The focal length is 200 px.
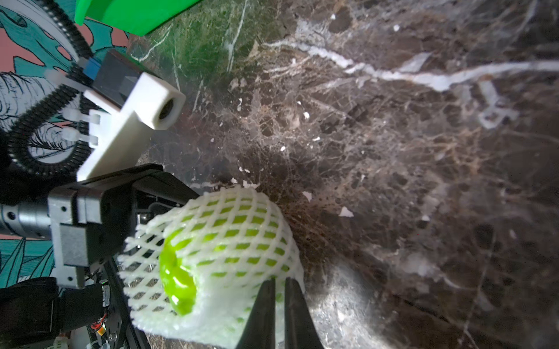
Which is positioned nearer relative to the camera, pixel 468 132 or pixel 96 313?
pixel 468 132

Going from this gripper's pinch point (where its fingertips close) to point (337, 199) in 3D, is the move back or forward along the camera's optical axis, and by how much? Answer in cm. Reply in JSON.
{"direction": "forward", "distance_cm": 2.8}

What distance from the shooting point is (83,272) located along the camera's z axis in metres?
0.13

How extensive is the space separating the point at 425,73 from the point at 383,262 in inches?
3.69

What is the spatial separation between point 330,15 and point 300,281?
16.4 cm

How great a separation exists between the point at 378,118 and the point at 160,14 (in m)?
0.36

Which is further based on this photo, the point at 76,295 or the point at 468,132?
the point at 76,295

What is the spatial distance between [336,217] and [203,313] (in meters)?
0.09

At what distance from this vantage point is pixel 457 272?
8.6cm

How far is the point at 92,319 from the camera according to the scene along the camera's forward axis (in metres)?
0.34

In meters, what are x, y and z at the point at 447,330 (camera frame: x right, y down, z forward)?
(0.076, 0.062, 0.086)

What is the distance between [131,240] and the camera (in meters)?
0.12

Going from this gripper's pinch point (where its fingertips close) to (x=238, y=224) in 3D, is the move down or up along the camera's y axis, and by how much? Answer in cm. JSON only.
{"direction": "up", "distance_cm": 2.9}

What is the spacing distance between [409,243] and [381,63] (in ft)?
0.31

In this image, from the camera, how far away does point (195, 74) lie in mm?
255

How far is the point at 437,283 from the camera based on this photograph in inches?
3.55

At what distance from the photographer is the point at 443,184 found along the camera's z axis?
9.2 centimetres

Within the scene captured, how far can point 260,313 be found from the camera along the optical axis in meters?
0.07

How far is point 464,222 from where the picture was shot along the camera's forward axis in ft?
0.28

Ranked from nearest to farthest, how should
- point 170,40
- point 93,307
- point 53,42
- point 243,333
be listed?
point 243,333 → point 170,40 → point 93,307 → point 53,42

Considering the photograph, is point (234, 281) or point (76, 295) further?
point (76, 295)

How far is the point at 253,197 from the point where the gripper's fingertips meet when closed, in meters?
0.05

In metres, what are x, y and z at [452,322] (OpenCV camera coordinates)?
(0.077, 0.058, 0.086)

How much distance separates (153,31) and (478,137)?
50.2 centimetres

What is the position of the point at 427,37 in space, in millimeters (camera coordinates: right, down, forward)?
(78, -68, 101)

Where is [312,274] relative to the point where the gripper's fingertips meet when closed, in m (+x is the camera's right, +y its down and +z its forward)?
(0.023, 0.007, 0.033)

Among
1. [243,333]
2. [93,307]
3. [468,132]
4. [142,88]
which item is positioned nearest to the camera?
[243,333]
